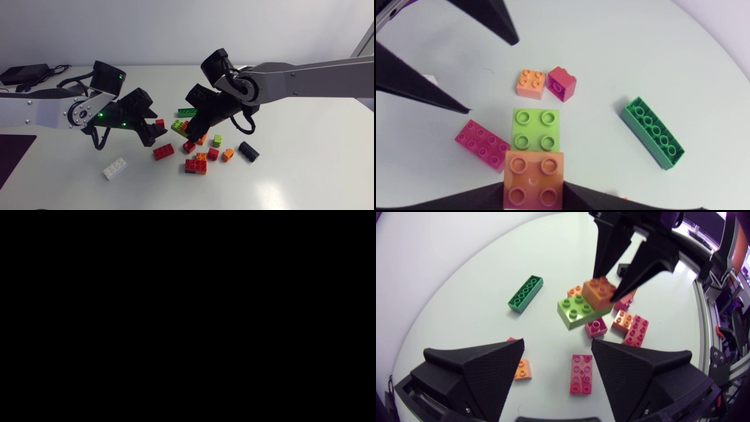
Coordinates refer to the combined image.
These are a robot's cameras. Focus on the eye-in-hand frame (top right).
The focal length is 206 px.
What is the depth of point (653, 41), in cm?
31.6
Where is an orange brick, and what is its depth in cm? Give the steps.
Location: (532, 181)
Endpoints: (503, 181), (563, 181)
Apparent span = 563 − 503 = 60 px
Physical span ≈ 3.2 cm
Distance from the camera = focal length × physical span ÷ apparent span = 206 × 3.2 ÷ 60 = 11.0 cm
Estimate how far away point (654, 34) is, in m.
0.325
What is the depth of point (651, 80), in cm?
27.5
